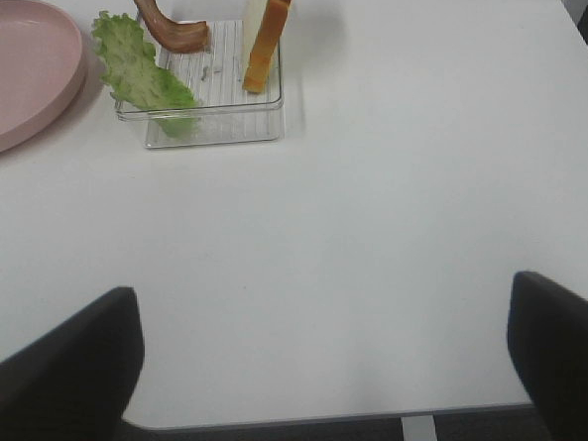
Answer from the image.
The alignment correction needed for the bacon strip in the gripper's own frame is 12.9 cm to the left and 3.4 cm up.
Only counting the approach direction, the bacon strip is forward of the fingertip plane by 40.9 cm.
